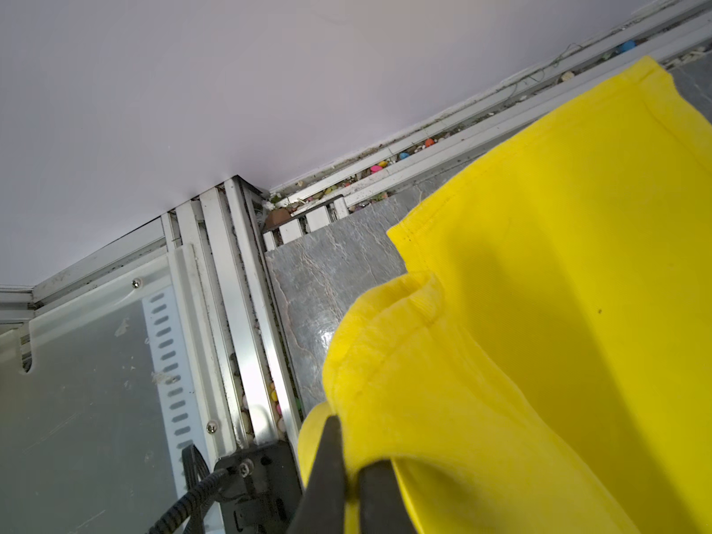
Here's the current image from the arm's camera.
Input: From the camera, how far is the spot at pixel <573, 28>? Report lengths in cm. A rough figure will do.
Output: 26 cm from the camera.
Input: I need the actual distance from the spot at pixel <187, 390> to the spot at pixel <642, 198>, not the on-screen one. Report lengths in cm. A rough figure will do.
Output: Roughly 39 cm.
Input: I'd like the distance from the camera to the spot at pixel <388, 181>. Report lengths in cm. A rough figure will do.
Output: It's about 27 cm away.
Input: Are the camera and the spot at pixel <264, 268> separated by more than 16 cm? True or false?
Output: True
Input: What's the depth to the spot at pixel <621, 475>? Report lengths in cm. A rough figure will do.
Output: The spot at pixel <621, 475> sits about 20 cm away.
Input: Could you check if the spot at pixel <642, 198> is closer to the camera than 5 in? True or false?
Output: False
